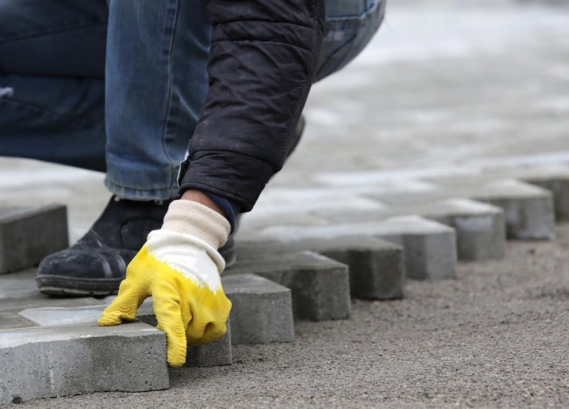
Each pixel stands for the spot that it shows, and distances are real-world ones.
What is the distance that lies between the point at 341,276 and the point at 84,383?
45.1 inches

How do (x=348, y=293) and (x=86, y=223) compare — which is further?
(x=86, y=223)

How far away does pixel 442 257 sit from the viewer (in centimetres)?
554

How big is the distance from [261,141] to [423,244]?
1925 mm

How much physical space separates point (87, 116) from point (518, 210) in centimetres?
162

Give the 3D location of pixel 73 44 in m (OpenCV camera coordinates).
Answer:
(-0.50, -0.38, 5.17)

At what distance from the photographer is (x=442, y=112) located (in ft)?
35.4

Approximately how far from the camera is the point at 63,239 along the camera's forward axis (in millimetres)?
5387

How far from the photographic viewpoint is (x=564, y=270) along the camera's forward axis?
5473 millimetres

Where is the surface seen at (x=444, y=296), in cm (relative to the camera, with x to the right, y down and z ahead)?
(38, 22, 514)

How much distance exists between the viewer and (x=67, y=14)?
17.0ft

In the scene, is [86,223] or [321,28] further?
[86,223]

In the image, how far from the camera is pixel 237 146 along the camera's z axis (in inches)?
142

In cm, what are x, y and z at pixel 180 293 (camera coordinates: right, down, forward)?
(-17, 15, 362)

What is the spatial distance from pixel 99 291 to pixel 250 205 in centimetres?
73

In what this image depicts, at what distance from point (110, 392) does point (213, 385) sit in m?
0.18

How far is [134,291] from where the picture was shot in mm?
3697

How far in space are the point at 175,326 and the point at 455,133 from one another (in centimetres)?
594

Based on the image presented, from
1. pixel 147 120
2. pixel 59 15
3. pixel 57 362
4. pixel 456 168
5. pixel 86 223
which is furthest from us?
pixel 456 168

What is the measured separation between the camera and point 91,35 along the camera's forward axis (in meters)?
5.18

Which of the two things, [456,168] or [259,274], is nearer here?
[259,274]

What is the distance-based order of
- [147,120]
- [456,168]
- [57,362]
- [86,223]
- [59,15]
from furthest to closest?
[456,168] > [86,223] > [59,15] > [147,120] > [57,362]

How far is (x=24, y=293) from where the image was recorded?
4597 millimetres
